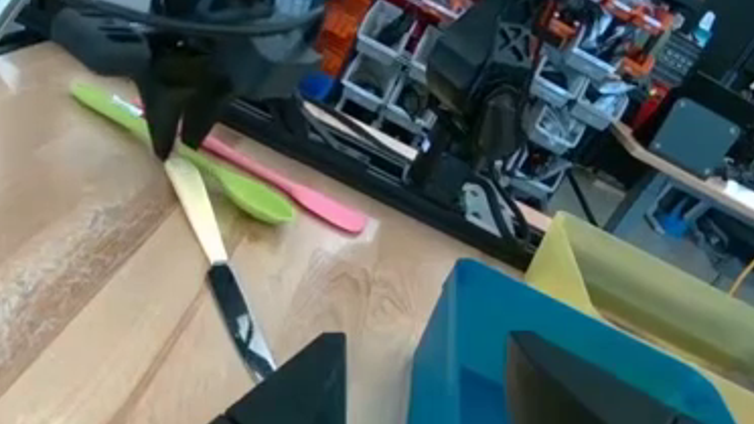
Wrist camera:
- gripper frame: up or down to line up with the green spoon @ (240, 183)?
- down
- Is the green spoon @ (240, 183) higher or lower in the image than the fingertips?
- higher
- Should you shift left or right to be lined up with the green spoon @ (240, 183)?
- left
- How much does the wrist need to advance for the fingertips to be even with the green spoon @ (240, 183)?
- roughly 35.5 centimeters
